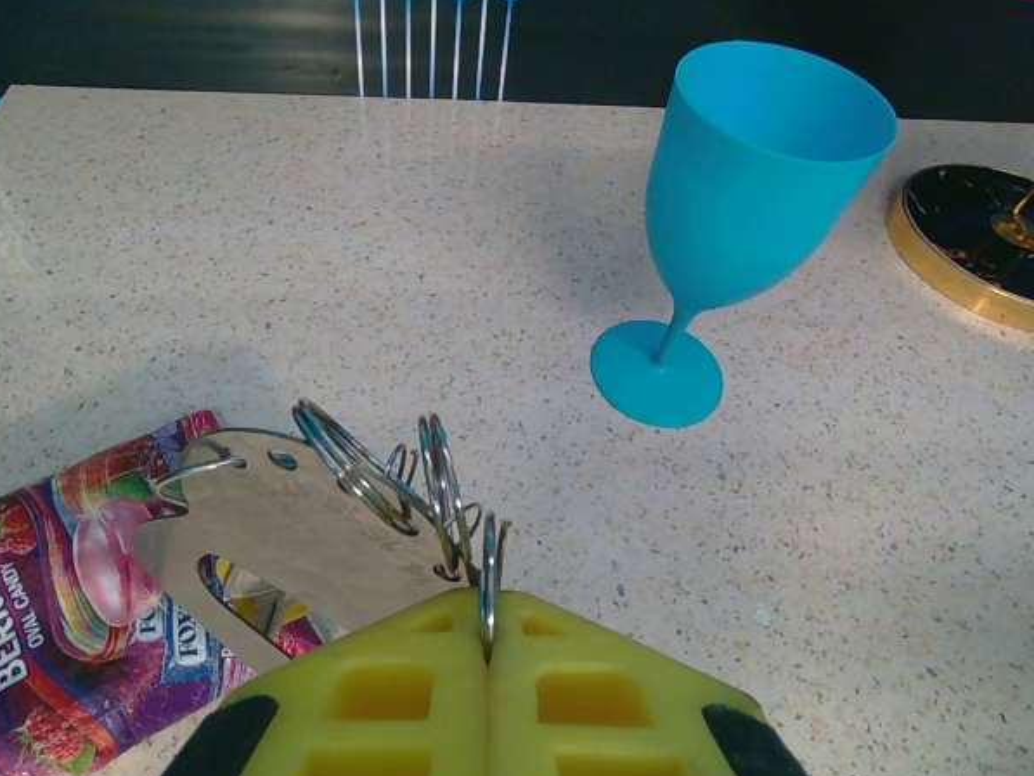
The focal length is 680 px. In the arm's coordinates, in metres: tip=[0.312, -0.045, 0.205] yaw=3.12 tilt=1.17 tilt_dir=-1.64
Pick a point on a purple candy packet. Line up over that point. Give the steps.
Purple candy packet: at (30, 608)
Where the gripper would land: below the picture
Error right in the picture ≈ -0.155 m
Error up in the picture ≈ 0.058 m
Picture right, in the arm's axes = (cos(yaw), sin(yaw)) = (cos(3.12), sin(3.12)) = (-1.000, 0.022)
Picture up, in the arm's axes = (-sin(yaw), cos(yaw)) = (-0.022, -1.000)
Move = error right × picture right + error up × picture up = -0.155 × (-1.000, 0.022) + 0.058 × (-0.022, -1.000) = (0.154, -0.061) m
Target = tip + move = (0.312, -0.045) + (0.154, -0.061) = (0.466, -0.106) m
Length of the move = √(0.154² + (-0.061)²) = 0.166 m
Lined up already (within 0.02 m)? 0.166 ≥ 0.02, so no
